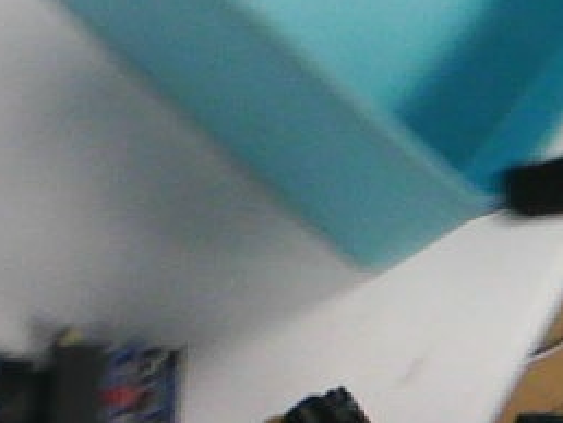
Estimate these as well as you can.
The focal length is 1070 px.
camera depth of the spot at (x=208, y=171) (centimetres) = 41.1
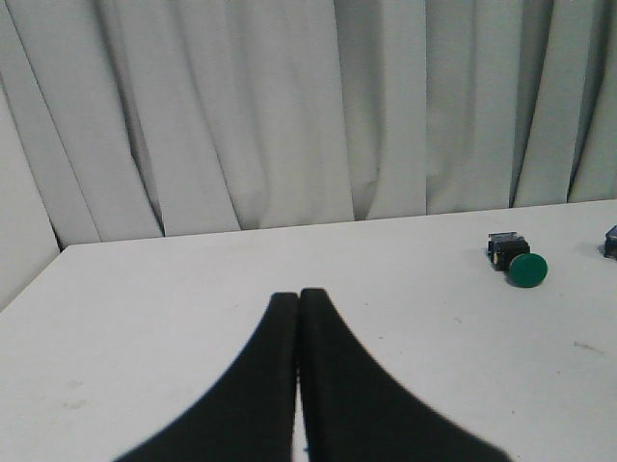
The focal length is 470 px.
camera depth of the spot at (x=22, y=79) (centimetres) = 60.3
